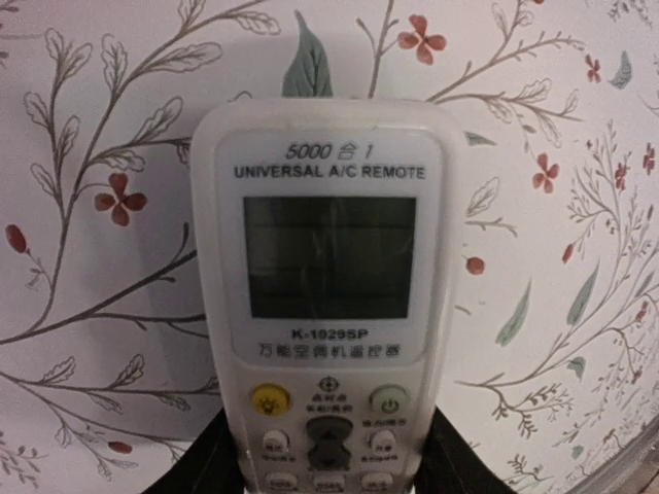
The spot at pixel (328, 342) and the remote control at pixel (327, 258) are 1.6 cm apart.
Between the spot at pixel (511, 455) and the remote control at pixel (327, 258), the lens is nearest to the remote control at pixel (327, 258).
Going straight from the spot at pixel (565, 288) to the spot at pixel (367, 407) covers 10.6 cm.
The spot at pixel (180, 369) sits 8.7 cm from the camera.
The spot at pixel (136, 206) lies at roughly 7.4 cm from the camera.
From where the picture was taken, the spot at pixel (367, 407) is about 6.6 cm away.
